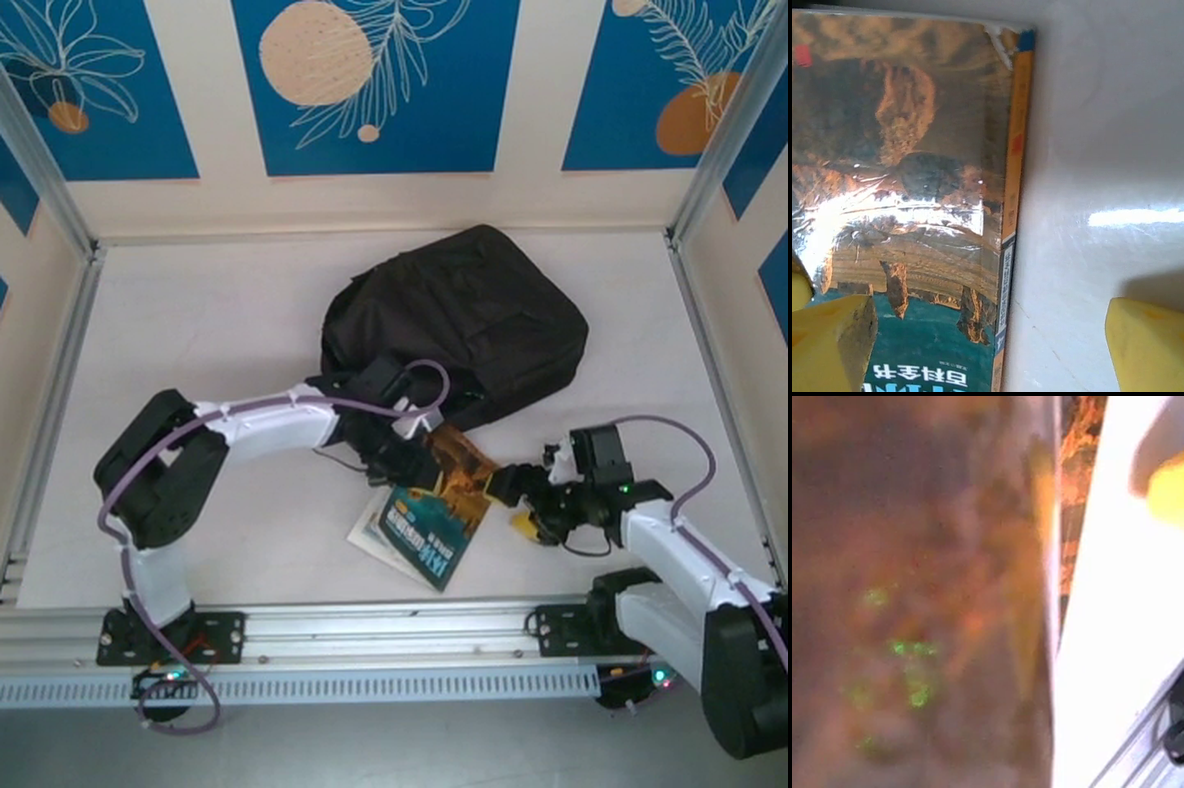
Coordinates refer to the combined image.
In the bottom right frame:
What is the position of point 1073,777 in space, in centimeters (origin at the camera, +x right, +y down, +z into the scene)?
(3.5, 7.5, 24.0)

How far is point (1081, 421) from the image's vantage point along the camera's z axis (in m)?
0.159

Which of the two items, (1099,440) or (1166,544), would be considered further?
(1166,544)

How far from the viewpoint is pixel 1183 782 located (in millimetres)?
349

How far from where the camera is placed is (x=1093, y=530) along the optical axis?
0.185m

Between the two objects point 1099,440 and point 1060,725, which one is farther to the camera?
point 1060,725

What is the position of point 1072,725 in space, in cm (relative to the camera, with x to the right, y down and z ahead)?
(3.2, 5.0, 22.2)

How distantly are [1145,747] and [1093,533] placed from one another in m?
0.143

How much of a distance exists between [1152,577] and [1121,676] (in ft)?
0.137

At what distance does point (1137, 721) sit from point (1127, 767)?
0.083 feet

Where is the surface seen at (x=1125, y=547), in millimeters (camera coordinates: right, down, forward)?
(47, -15, 203)

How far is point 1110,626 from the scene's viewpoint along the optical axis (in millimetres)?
215

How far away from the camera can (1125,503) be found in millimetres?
192

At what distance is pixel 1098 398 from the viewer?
0.160 metres

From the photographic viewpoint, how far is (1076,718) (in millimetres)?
223

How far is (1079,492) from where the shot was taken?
171mm

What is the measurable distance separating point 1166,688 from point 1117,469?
134 millimetres

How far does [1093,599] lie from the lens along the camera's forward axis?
0.653 ft

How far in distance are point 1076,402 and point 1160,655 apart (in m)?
0.139

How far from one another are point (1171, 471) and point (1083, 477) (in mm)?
36
